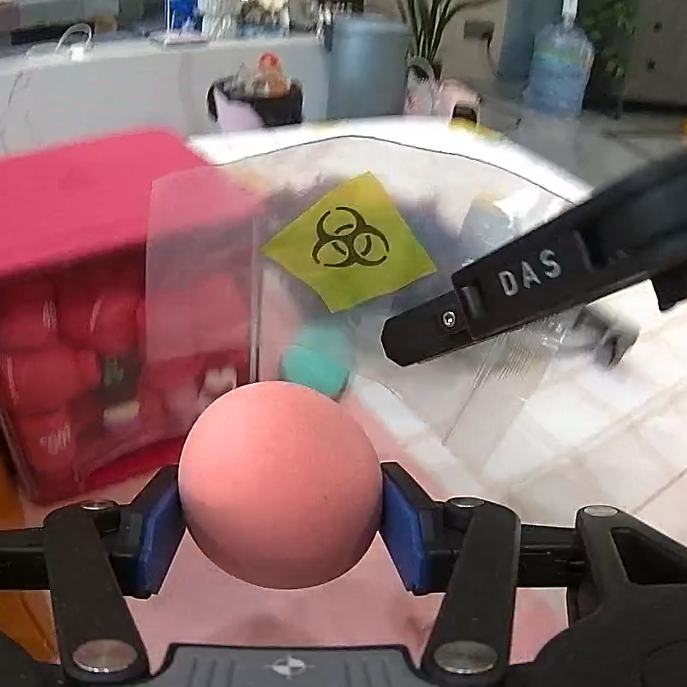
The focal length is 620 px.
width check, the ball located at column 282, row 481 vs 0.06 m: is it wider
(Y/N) N
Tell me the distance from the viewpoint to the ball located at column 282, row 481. Approximately 12.2 cm
